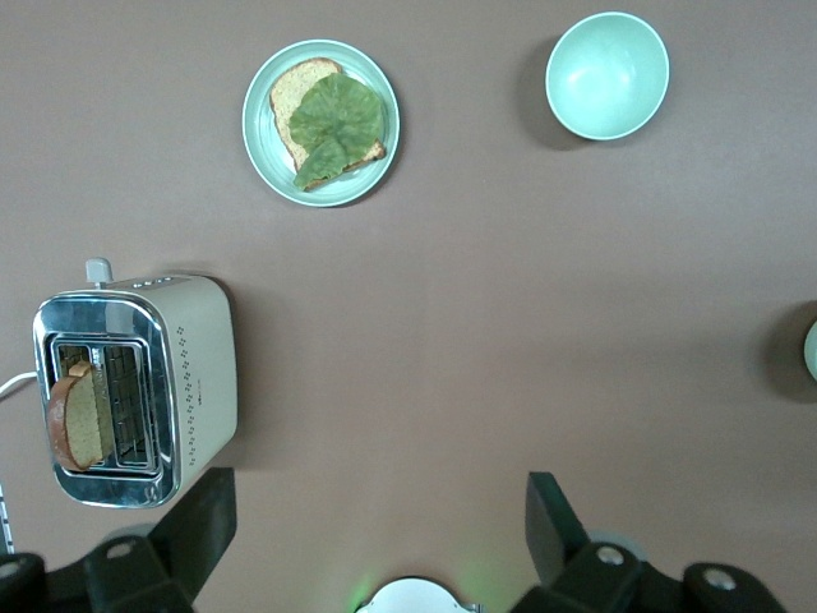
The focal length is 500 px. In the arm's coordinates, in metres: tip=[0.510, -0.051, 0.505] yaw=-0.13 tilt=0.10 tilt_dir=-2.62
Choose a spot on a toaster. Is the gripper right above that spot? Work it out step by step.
Toaster: pixel (155, 335)
Going straight down, the gripper lands at: (435, 301)
Gap right in the picture ≈ -0.287 m
Gap up in the picture ≈ -0.010 m
Picture right, in the arm's axes = (cos(yaw), sin(yaw)) = (cos(-0.13), sin(-0.13)) = (0.992, -0.130)
Picture up, in the arm's axes = (-sin(yaw), cos(yaw)) = (0.130, 0.992)
Move = gap right * picture right + gap up * picture up = -0.287 * (0.992, -0.130) + (-0.010) * (0.130, 0.992) = (-0.286, 0.027) m
New position = tip + move = (0.510, -0.051) + (-0.286, 0.027) = (0.224, -0.024) m
Distance to move = sqrt((-0.286)^2 + 0.027^2) = 0.287 m
Lined up (within 0.02 m)? 0.287 >= 0.02, so no
